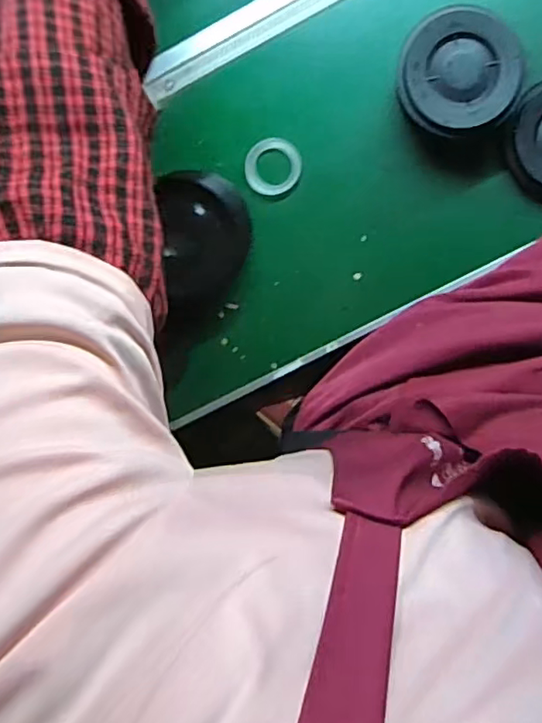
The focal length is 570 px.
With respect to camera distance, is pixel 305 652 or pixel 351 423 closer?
pixel 305 652

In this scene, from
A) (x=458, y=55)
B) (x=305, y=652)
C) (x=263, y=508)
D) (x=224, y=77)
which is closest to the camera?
(x=305, y=652)

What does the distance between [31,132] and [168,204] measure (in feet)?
1.00

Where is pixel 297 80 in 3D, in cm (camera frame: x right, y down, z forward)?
(2.8, -30.2, 56.6)

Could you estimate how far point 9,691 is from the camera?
0.636 feet

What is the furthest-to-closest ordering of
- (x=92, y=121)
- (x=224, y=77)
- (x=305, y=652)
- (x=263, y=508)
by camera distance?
1. (x=224, y=77)
2. (x=92, y=121)
3. (x=263, y=508)
4. (x=305, y=652)

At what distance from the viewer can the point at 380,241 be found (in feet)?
1.98

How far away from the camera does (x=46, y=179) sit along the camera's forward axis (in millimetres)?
278

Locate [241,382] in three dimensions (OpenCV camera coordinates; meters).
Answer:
(-0.028, 0.013, 0.681)

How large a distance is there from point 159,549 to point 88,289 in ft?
0.38

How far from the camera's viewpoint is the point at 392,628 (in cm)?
24.4

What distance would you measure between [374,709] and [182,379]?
1.608ft

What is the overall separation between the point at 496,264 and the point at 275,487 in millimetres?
390

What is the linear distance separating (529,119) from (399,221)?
0.17 meters

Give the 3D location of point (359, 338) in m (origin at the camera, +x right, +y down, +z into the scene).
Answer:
(0.101, -0.033, 0.633)

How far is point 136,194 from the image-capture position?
0.988 ft

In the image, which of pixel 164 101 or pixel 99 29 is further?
pixel 164 101

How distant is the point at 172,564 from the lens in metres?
0.23

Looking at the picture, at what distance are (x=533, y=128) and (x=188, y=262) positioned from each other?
38.8cm

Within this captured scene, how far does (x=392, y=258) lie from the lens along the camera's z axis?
609 millimetres

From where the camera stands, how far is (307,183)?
1.963ft

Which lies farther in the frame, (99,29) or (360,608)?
(99,29)

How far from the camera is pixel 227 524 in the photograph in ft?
0.83
